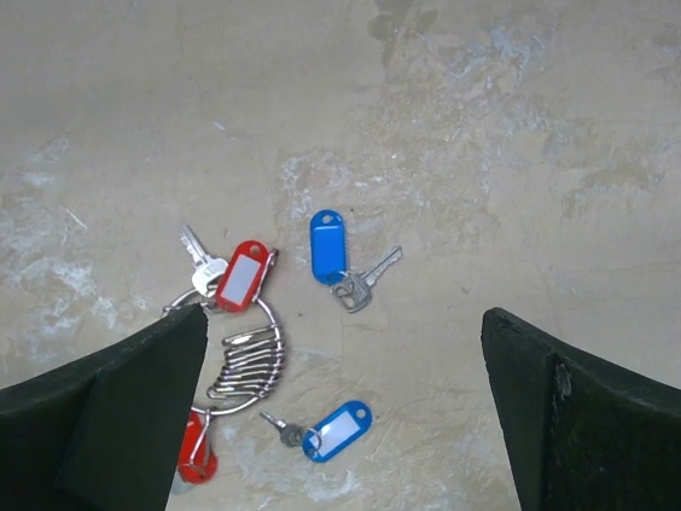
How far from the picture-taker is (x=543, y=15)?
32.4 cm

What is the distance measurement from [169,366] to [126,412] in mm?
24

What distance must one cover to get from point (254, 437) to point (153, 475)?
0.20m

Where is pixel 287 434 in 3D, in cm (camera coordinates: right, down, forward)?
(-3.3, 11.3, 29.7)

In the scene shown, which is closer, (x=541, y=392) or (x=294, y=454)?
(x=541, y=392)

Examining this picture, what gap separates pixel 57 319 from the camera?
1.025ft

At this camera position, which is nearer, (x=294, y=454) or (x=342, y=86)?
(x=294, y=454)

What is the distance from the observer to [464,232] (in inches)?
12.16

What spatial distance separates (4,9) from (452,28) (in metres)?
0.32

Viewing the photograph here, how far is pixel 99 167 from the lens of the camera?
0.32 meters

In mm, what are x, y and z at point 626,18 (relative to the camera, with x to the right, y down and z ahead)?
(194, -161, 322)

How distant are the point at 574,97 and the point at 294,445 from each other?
29.3 cm

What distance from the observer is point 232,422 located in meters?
0.30

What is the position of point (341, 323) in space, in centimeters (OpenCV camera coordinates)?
(0.0, 4.4, 30.5)

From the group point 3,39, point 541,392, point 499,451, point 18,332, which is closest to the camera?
point 541,392

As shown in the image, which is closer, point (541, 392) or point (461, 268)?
point (541, 392)

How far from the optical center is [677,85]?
315 millimetres

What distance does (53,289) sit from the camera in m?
0.32

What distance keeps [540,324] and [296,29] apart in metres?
0.26

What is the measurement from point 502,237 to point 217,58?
0.23 meters

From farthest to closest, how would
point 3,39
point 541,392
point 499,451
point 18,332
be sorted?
point 3,39
point 18,332
point 499,451
point 541,392

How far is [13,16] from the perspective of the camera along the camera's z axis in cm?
34.0

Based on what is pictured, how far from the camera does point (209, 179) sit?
1.049ft
